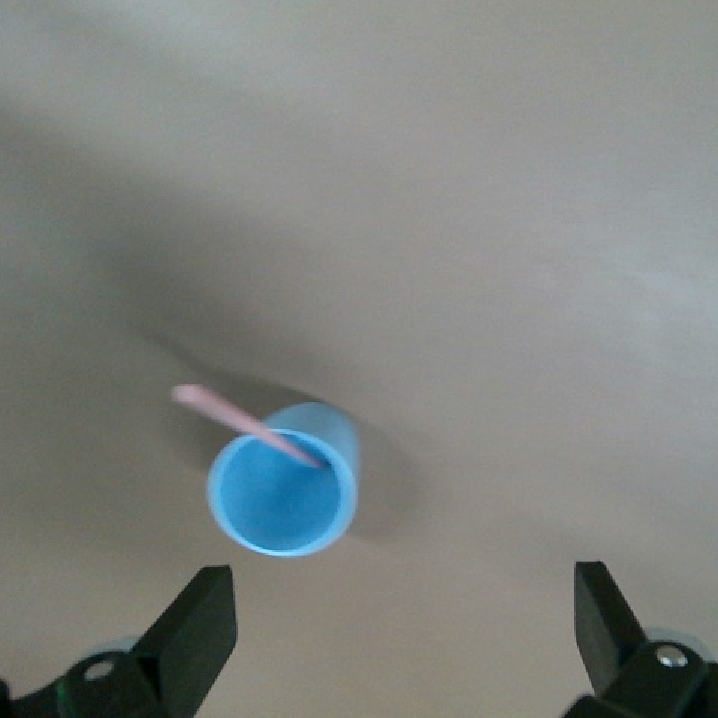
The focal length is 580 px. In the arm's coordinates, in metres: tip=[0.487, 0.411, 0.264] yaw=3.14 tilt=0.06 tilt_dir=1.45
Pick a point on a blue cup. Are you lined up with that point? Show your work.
Blue cup: pixel (281, 507)
Where the gripper would land: (430, 380)
Offset right in the image ≈ -0.100 m
Offset up in the image ≈ -0.074 m
Image right, in the arm's axes = (cos(yaw), sin(yaw)) = (cos(3.14), sin(3.14)) = (-1.000, 0.002)
Image up, in the arm's axes = (-sin(yaw), cos(yaw)) = (-0.002, -1.000)
Move = offset right × image right + offset up × image up = -0.100 × (-1.000, 0.002) + (-0.074) × (-0.002, -1.000) = (0.100, 0.074) m
Goal = tip + move = (0.487, 0.411) + (0.100, 0.074) = (0.587, 0.485) m
Distance to move = √(0.100² + 0.074²) = 0.124 m
Lined up (within 0.02 m)? 0.124 ≥ 0.02, so no
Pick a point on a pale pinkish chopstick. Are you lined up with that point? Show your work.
Pale pinkish chopstick: pixel (258, 430)
Where the gripper would land: (430, 380)
Offset right in the image ≈ -0.101 m
Offset up in the image ≈ -0.010 m
Image right, in the arm's axes = (cos(yaw), sin(yaw)) = (cos(3.14), sin(3.14)) = (-1.000, 0.002)
Image up, in the arm's axes = (-sin(yaw), cos(yaw)) = (-0.002, -1.000)
Move = offset right × image right + offset up × image up = -0.101 × (-1.000, 0.002) + (-0.010) × (-0.002, -1.000) = (0.101, 0.010) m
Goal = tip + move = (0.487, 0.411) + (0.101, 0.010) = (0.588, 0.421) m
Distance to move = √(0.101² + 0.010²) = 0.101 m
Lined up (within 0.02 m)? 0.101 ≥ 0.02, so no
